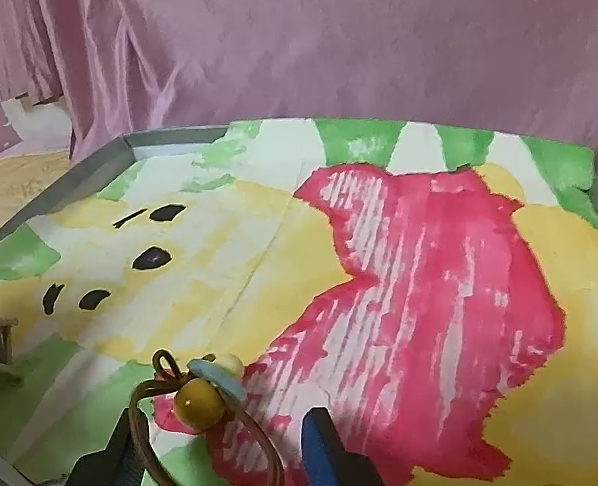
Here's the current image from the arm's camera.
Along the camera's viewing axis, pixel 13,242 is 22.2 cm out.
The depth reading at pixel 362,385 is 14.4 cm.
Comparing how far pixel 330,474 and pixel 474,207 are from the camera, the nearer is pixel 330,474.
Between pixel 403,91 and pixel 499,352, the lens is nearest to pixel 499,352.
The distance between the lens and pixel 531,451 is 11.5 cm.
